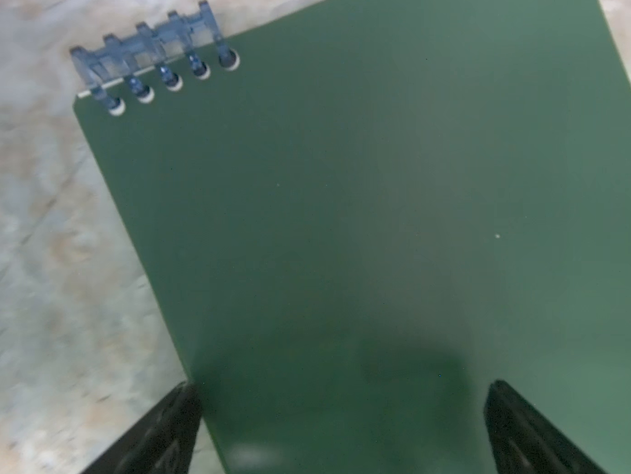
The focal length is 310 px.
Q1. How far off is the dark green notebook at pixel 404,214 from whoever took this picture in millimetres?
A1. about 109 millimeters

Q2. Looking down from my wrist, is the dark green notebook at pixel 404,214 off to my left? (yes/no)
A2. no

